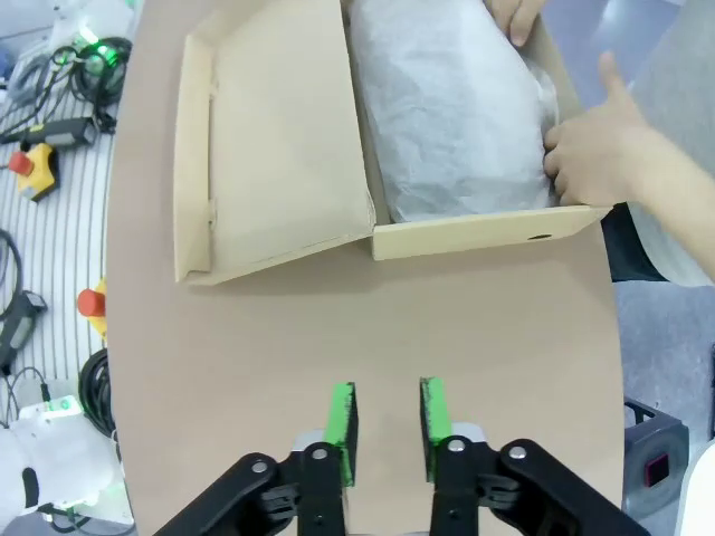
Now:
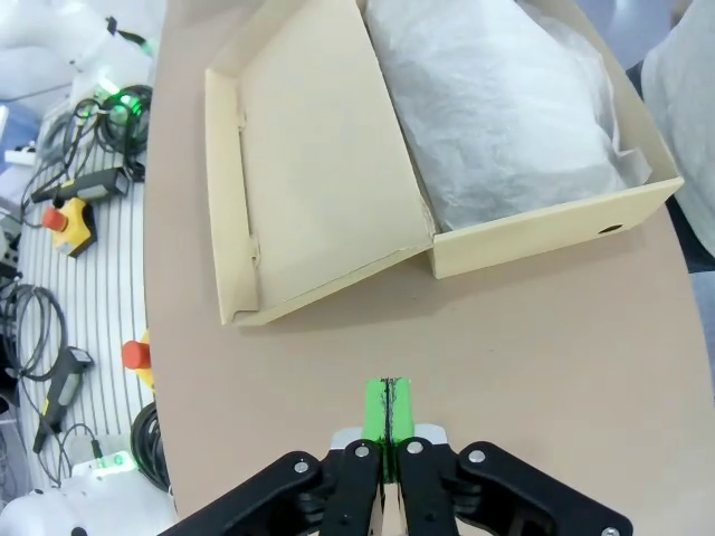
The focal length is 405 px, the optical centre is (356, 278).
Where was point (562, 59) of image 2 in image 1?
[524, 76]
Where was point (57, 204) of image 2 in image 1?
[24, 148]
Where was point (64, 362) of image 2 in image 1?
[18, 305]
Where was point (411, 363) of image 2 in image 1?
[345, 334]
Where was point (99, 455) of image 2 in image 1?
[48, 398]
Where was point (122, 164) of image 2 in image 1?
[91, 114]
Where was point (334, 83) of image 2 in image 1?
[306, 70]
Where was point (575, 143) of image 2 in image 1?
[521, 156]
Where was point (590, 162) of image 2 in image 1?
[531, 176]
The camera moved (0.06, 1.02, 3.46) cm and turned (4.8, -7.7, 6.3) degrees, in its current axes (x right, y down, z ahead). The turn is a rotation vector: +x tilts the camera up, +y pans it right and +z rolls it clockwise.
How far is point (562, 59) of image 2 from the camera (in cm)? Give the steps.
Same point in image 1: (524, 76)
Lens distortion: too large to triangulate
Depth ≈ 30.0 cm
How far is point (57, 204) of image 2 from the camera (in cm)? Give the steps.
Same point in image 1: (24, 148)
Lens distortion: too large to triangulate
Depth ≈ 63.0 cm
